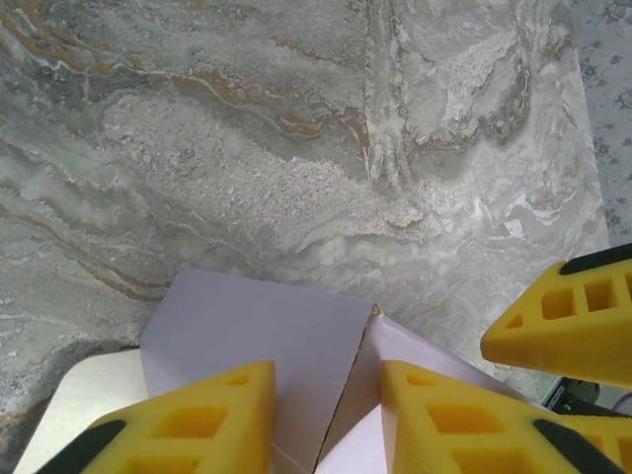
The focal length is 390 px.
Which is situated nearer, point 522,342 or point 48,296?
point 522,342

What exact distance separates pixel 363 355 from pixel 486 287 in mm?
313

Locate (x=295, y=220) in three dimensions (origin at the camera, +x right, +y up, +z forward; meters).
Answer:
(-0.016, 0.010, 0.241)

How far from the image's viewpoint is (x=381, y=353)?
0.091 metres

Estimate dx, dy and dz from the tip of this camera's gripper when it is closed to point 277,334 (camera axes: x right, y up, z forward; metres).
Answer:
(-0.013, 0.008, 0.016)

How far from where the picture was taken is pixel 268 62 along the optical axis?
0.229m

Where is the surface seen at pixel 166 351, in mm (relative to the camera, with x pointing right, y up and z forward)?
(-63, -46, 156)

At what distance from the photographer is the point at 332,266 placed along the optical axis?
0.846ft

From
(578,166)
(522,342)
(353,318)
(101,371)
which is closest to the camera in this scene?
(353,318)

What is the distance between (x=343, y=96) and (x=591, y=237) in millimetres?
429

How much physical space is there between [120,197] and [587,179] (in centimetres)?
54.3

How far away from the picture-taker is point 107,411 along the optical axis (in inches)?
7.13

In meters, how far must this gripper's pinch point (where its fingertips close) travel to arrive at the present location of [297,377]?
0.007

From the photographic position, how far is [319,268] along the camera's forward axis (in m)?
0.252

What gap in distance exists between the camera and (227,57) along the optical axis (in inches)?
8.44

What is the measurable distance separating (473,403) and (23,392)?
18.4cm

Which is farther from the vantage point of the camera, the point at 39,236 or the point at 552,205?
the point at 552,205

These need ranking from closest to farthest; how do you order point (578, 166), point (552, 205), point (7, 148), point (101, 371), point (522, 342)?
point (522, 342) < point (7, 148) < point (101, 371) < point (552, 205) < point (578, 166)

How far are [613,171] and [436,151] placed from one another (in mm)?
403

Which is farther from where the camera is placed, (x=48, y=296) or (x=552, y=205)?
(x=552, y=205)

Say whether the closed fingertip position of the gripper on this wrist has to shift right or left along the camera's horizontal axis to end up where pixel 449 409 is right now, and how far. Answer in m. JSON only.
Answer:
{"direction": "right", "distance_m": 0.022}

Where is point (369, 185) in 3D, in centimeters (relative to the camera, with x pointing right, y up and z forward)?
(3.5, 3.7, 27.7)

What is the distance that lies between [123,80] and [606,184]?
2.114ft

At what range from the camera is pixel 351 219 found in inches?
10.50

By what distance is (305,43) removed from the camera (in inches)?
9.60

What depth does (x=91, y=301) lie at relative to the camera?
17.7 cm

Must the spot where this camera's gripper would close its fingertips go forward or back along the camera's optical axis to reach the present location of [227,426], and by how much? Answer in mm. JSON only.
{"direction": "back", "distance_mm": 31}
